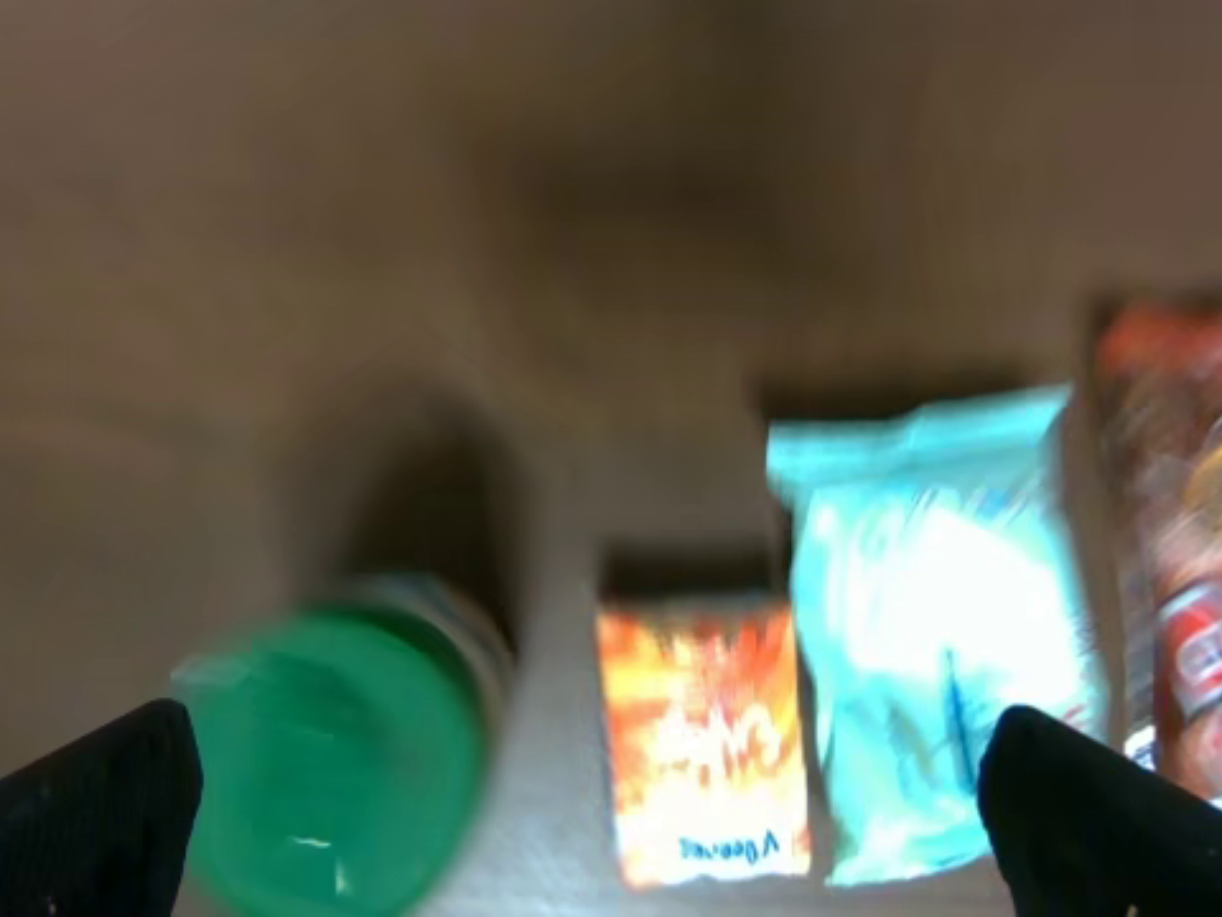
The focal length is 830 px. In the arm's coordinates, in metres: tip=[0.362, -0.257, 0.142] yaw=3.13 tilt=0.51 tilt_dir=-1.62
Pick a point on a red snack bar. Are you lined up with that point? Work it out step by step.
Red snack bar: pixel (1215, 599)
Going straight down, the gripper lands at: (568, 597)
Gap right in the image ≈ 0.176 m
Gap up in the image ≈ 0.004 m
Image right, in the arm's axes = (cos(yaw), sin(yaw)) = (cos(3.13), sin(3.13)) = (-1.000, 0.012)
Image up, in the arm's axes = (-sin(yaw), cos(yaw)) = (-0.012, -1.000)
Move = gap right × image right + gap up × image up = 0.176 × (-1.000, 0.012) + 0.004 × (-0.012, -1.000) = (-0.176, -0.002) m
Goal = tip + move = (0.362, -0.257) + (-0.176, -0.002) = (0.186, -0.259) m
Length of the move = √((-0.176)² + (-0.002)²) = 0.176 m
Lined up (within 0.02 m)? 0.176 ≥ 0.02, so no
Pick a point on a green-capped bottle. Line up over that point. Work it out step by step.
Green-capped bottle: pixel (337, 780)
Going straight down, the gripper lands at: (568, 597)
Gap right in the image ≈ -0.046 m
Gap up in the image ≈ -0.027 m
Image right, in the arm's axes = (cos(yaw), sin(yaw)) = (cos(3.13), sin(3.13)) = (-1.000, 0.012)
Image up, in the arm's axes = (-sin(yaw), cos(yaw)) = (-0.012, -1.000)
Move = gap right × image right + gap up × image up = -0.046 × (-1.000, 0.012) + (-0.027) × (-0.012, -1.000) = (0.046, 0.026) m
Goal = tip + move = (0.362, -0.257) + (0.046, 0.026) = (0.408, -0.231) m
Length of the move = √(0.046² + 0.026²) = 0.053 m
Lined up already (within 0.02 m)? 0.053 ≥ 0.02, so no
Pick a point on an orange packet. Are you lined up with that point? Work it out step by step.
Orange packet: pixel (703, 739)
Going straight down, the gripper lands at: (568, 597)
Gap right in the image ≈ 0.036 m
Gap up in the image ≈ -0.033 m
Image right, in the arm's axes = (cos(yaw), sin(yaw)) = (cos(3.13), sin(3.13)) = (-1.000, 0.012)
Image up, in the arm's axes = (-sin(yaw), cos(yaw)) = (-0.012, -1.000)
Move = gap right × image right + gap up × image up = 0.036 × (-1.000, 0.012) + (-0.033) × (-0.012, -1.000) = (-0.036, 0.033) m
Goal = tip + move = (0.362, -0.257) + (-0.036, 0.033) = (0.326, -0.224) m
Length of the move = √((-0.036)² + 0.033²) = 0.049 m
Lined up (within 0.02 m)? 0.049 ≥ 0.02, so no
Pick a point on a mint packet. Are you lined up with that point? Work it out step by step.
Mint packet: pixel (940, 648)
Going straight down, the gripper lands at: (568, 597)
Gap right in the image ≈ 0.100 m
Gap up in the image ≈ -0.010 m
Image right, in the arm's axes = (cos(yaw), sin(yaw)) = (cos(3.13), sin(3.13)) = (-1.000, 0.012)
Image up, in the arm's axes = (-sin(yaw), cos(yaw)) = (-0.012, -1.000)
Move = gap right × image right + gap up × image up = 0.100 × (-1.000, 0.012) + (-0.010) × (-0.012, -1.000) = (-0.100, 0.011) m
Goal = tip + move = (0.362, -0.257) + (-0.100, 0.011) = (0.262, -0.246) m
Length of the move = √((-0.100)² + 0.011²) = 0.101 m
Lined up (within 0.02 m)? 0.101 ≥ 0.02, so no
